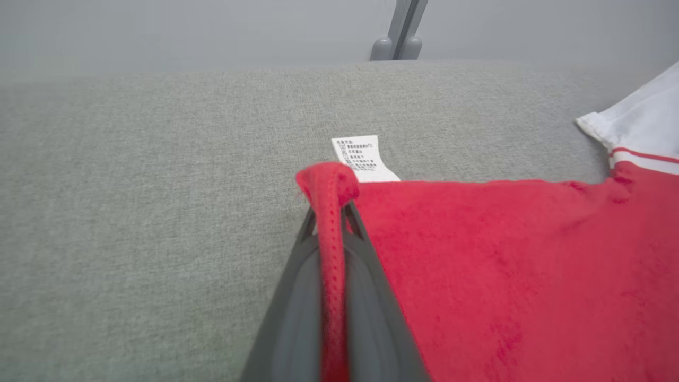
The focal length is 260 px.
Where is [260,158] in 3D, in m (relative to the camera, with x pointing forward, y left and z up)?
(0.160, 0.048, 0.016)

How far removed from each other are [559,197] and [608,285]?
0.172 feet

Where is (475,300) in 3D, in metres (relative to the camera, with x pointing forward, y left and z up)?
(0.120, -0.064, -0.054)

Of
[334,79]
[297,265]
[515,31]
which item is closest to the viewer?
[297,265]

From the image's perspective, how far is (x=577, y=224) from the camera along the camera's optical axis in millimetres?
147

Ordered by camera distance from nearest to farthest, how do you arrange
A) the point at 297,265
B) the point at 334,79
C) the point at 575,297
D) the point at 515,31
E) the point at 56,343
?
the point at 297,265 → the point at 56,343 → the point at 575,297 → the point at 334,79 → the point at 515,31

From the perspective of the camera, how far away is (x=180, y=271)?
120 mm

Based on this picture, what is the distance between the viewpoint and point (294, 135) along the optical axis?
17.4 cm

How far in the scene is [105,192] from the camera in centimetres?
13.8

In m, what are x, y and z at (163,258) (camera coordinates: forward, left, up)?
(0.122, 0.084, -0.035)

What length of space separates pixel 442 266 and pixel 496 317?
31mm

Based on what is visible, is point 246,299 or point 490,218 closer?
point 246,299

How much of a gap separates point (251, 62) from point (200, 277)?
0.473 metres

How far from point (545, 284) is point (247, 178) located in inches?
6.62

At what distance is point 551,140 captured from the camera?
0.653ft

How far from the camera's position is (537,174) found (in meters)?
0.176

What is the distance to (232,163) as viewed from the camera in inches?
6.16

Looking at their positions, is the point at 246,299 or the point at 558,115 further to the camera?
the point at 558,115

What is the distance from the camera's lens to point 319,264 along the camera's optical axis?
71mm

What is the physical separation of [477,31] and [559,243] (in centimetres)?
55.5

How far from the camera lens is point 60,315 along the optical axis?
0.105m

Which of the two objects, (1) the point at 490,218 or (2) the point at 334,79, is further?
(2) the point at 334,79

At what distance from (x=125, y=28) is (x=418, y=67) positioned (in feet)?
1.527
